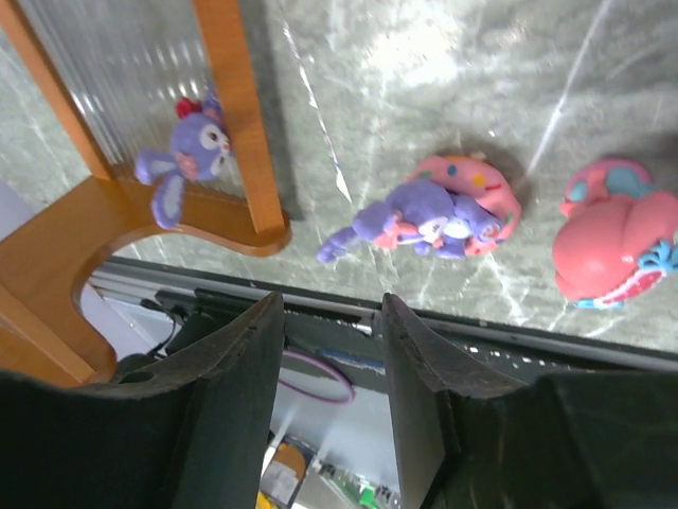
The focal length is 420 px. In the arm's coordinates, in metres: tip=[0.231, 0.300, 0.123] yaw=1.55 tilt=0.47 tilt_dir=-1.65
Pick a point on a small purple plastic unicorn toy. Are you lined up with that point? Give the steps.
Small purple plastic unicorn toy: pixel (425, 216)
Where the gripper would land: (386, 219)
Gap right in the image ≈ 0.012 m
Gap up in the image ≈ -0.007 m
Image right, in the arm's axes = (cos(yaw), sin(yaw)) = (cos(1.55), sin(1.55)) = (0.021, 1.000)
Image up, in the arm's axes = (-sin(yaw), cos(yaw)) = (-1.000, 0.021)
Move = gap right * image right + gap up * image up = 0.012 * (0.021, 1.000) + (-0.007) * (-1.000, 0.021) = (0.007, 0.012) m
New position = tip + move = (0.231, 0.300) + (0.007, 0.012) = (0.238, 0.312) m
Distance to move = sqrt(0.007^2 + 0.012^2) = 0.014 m
Lined up (within 0.02 m)? 0.014 < 0.02, so yes
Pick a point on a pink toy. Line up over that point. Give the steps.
Pink toy: pixel (612, 246)
Where the gripper would land: (386, 219)
Gap right in the image ≈ 0.084 m
Gap up in the image ≈ 0.010 m, ignoring height (the point only appears below the landing spot because of the viewpoint)
Image right, in the arm's axes = (cos(yaw), sin(yaw)) = (cos(1.55), sin(1.55)) = (0.021, 1.000)
Image up, in the arm's axes = (-sin(yaw), cos(yaw)) = (-1.000, 0.021)
Move = gap right * image right + gap up * image up = 0.084 * (0.021, 1.000) + 0.010 * (-1.000, 0.021) = (-0.008, 0.084) m
New position = tip + move = (0.231, 0.300) + (-0.008, 0.084) = (0.223, 0.384) m
Distance to move = sqrt((-0.008)^2 + 0.084^2) = 0.084 m
Lined up before the move (within 0.02 m)? 0.084 >= 0.02, so no
